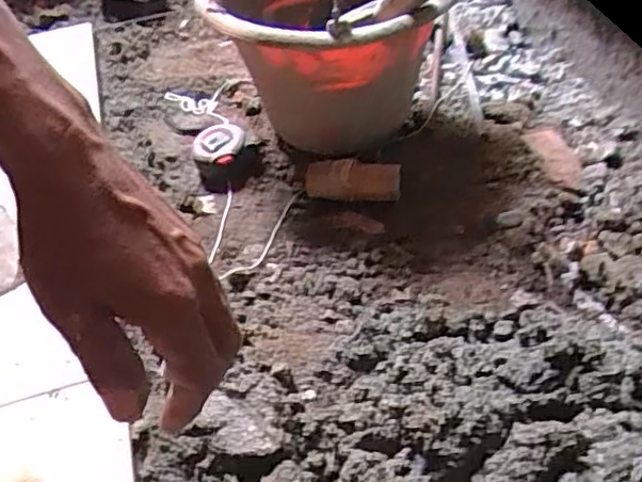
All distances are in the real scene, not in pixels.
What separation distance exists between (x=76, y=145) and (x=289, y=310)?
30.0 centimetres

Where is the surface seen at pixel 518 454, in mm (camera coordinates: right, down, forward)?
(106, 115, 360)

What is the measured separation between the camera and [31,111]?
28.2 cm

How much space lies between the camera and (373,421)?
1.377 ft

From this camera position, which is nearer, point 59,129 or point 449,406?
point 59,129

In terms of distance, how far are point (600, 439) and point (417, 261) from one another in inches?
9.69

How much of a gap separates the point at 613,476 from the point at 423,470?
103mm

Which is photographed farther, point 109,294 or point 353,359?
point 353,359

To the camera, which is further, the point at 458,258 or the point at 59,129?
the point at 458,258

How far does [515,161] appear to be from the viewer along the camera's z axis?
638mm

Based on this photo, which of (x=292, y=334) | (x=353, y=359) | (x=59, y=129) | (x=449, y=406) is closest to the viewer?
(x=59, y=129)

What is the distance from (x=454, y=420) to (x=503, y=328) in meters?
0.16

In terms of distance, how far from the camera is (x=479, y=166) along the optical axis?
64.2 cm

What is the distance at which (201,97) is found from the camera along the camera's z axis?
79.4cm

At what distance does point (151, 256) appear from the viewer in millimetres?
304

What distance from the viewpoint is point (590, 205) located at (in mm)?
604

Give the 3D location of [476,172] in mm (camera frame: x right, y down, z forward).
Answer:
(148, -66, 639)

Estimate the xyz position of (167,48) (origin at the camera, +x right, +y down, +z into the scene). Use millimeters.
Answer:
(-212, -267, 927)

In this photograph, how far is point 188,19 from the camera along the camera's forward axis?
35.87 inches

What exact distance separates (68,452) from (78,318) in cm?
18.7

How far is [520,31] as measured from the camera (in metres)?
0.77

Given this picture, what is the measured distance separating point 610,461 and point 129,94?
0.68 meters

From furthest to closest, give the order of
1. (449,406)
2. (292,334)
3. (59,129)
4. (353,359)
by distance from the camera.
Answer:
(292,334), (353,359), (449,406), (59,129)
